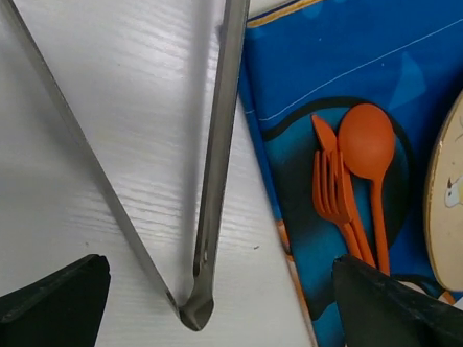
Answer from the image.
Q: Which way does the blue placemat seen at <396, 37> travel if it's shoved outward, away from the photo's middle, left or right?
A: right
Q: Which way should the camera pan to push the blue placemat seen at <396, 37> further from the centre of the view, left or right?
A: left
